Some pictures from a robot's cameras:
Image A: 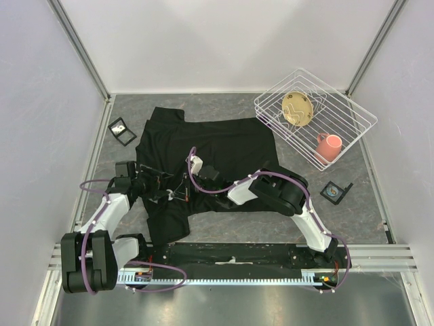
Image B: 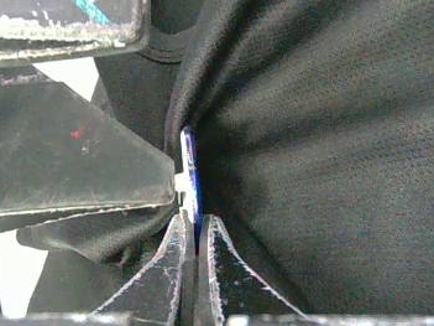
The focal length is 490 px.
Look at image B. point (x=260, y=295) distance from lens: 8.7 cm
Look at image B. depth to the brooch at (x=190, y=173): 15.4 cm
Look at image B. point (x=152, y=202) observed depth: 14.0 cm
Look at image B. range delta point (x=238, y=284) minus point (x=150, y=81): -10.3 cm
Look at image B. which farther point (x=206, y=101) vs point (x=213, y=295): point (x=206, y=101)
